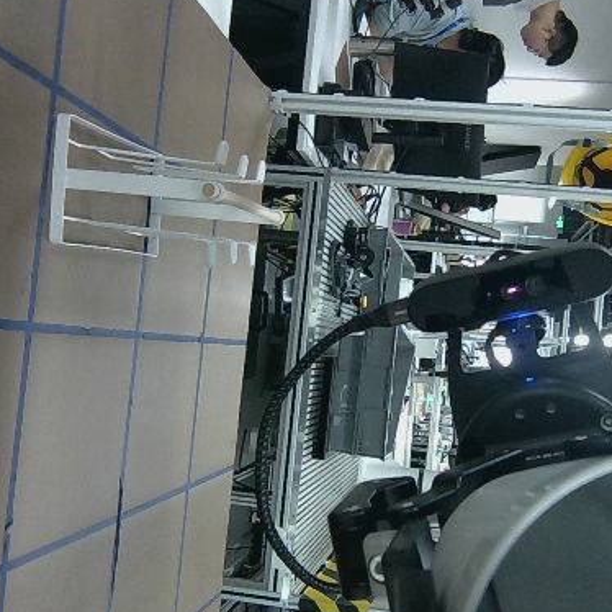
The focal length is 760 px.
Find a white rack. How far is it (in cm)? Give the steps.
Location: (180, 187)
Edge pixels: (53, 177), (262, 204)
Size in pixels = sqrt((262 - 53)^2 + (204 - 177)^2) = 211 px
Real size: about 22.7 cm
Distance from the camera = focal length * real size / size in pixels = 760 * 22.7 / 211 = 81.8 cm
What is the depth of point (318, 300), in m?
2.12
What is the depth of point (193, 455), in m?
1.25
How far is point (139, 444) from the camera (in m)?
1.03
